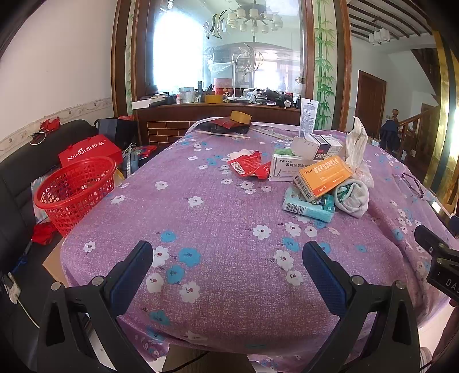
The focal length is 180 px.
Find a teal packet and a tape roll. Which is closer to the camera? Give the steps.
Teal packet: pixel (308, 205), depth ~ 22.4 cm
Tape roll: pixel (241, 117), depth ~ 59.4 cm
Depths: 22.4 < 59.4
Closer to the camera: teal packet
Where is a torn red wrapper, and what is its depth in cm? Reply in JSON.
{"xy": [247, 165], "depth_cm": 34.7}
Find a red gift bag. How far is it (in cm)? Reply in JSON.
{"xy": [89, 151], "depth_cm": 74.0}
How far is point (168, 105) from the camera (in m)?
1.017
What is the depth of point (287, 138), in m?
0.589
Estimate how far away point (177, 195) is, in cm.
27.2
